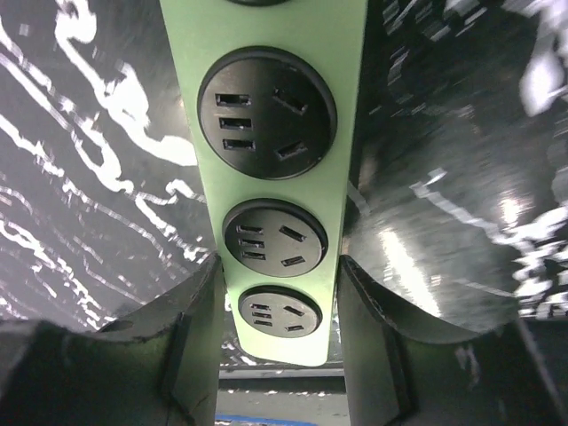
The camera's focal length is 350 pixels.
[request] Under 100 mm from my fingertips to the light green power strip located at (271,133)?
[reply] Yep.
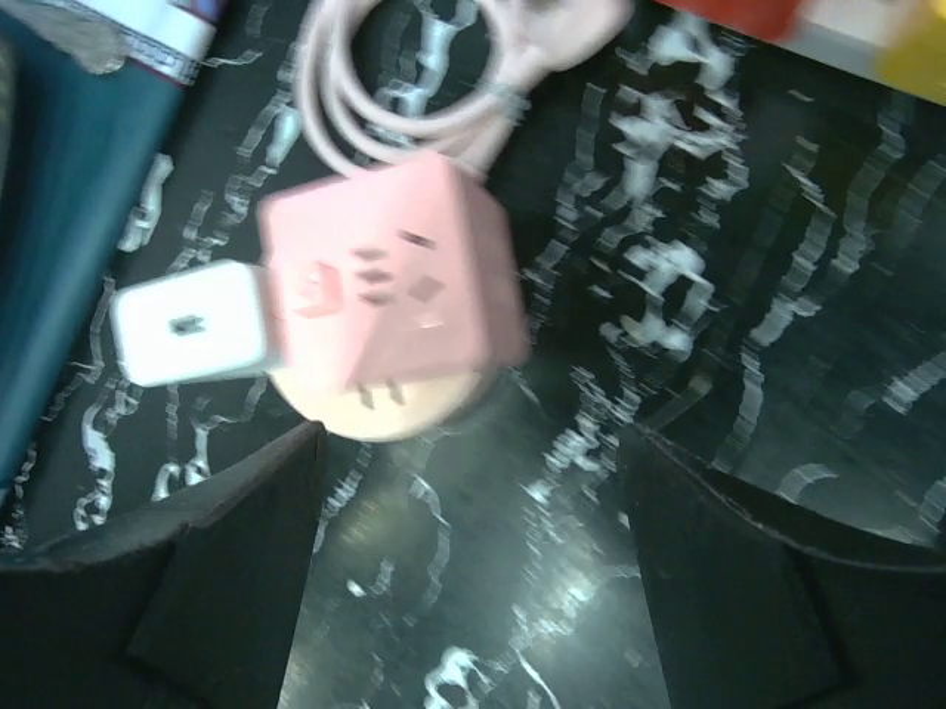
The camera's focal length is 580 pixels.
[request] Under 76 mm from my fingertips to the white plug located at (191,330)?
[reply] Nope.
